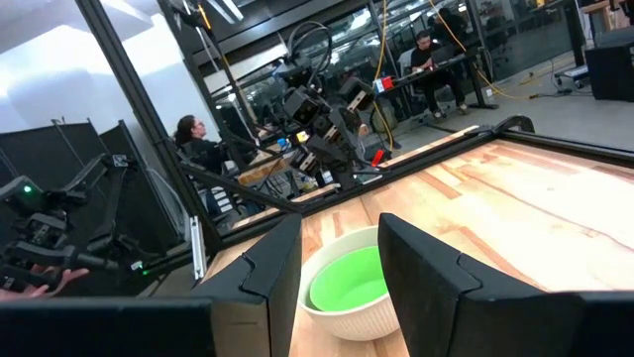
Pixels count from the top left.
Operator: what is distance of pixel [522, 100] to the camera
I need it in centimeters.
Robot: 368 cm.
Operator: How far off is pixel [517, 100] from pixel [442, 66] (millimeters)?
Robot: 1020 mm.
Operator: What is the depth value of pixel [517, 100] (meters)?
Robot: 3.76 m.
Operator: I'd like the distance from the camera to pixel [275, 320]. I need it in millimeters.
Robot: 65 mm.
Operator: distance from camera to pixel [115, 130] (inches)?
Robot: 118 in.
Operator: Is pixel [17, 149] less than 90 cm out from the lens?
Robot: No.
